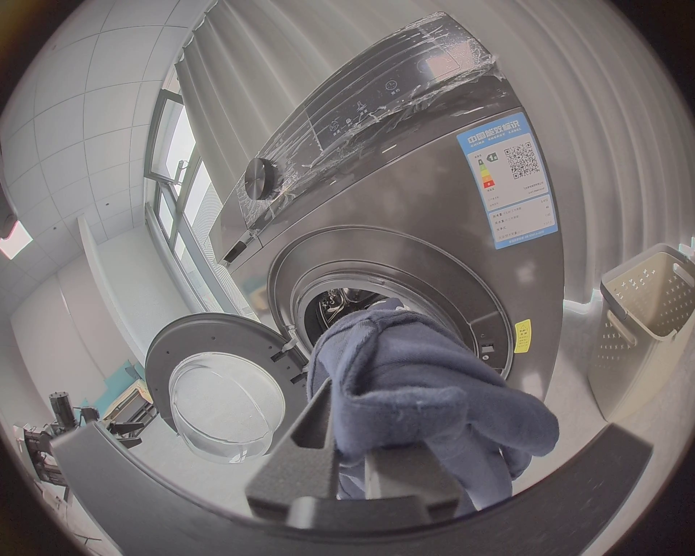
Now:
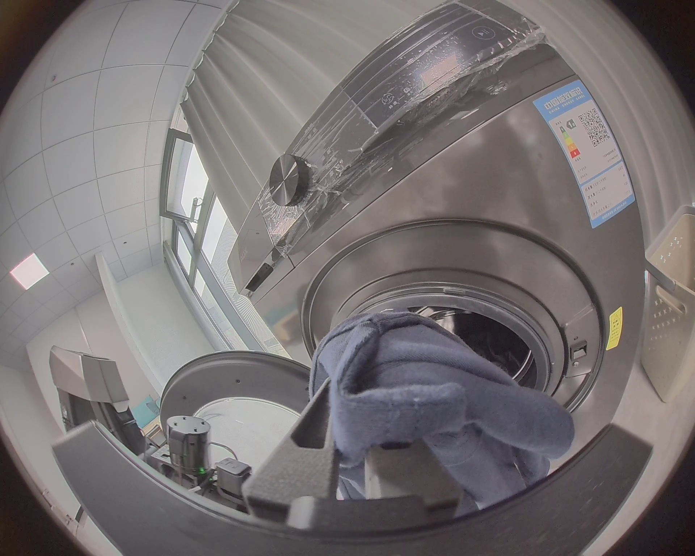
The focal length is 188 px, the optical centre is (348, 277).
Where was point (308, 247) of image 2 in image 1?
[273, 233]
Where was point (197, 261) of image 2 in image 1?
[178, 224]
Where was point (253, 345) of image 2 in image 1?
[228, 308]
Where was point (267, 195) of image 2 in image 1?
[243, 186]
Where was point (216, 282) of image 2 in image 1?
[196, 246]
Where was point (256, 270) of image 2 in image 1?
[233, 245]
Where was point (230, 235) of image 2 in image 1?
[212, 201]
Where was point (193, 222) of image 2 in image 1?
[177, 184]
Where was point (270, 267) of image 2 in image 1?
[244, 244]
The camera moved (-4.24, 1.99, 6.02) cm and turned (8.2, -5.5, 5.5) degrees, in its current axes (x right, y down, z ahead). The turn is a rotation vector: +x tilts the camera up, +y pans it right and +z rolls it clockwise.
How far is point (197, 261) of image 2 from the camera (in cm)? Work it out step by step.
Match in image 1: (178, 224)
Lens distortion: too large to triangulate
Depth ~ 223.0 cm
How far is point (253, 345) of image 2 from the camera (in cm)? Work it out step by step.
Match in image 1: (228, 308)
Lens distortion: too large to triangulate
Depth ~ 238.3 cm
